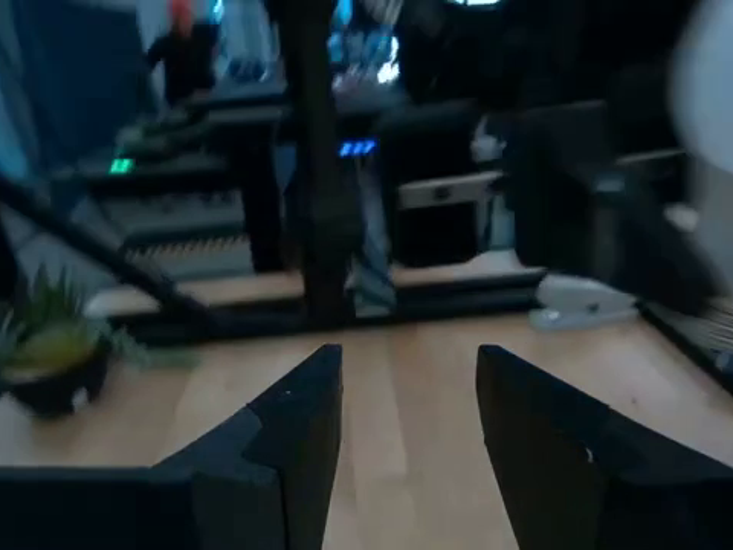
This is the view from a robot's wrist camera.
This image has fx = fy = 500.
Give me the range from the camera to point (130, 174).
Approximately 93.1 centimeters.

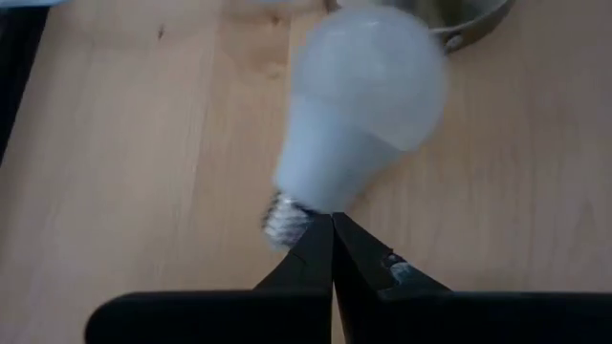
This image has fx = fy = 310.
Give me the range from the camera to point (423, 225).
Approximately 13.1 centimeters.

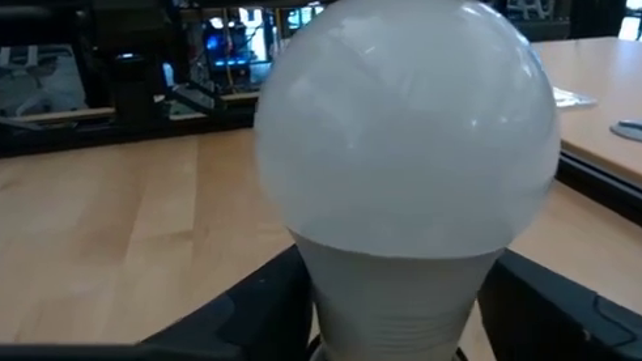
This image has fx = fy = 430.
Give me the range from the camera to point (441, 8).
Approximately 6.0 centimeters.

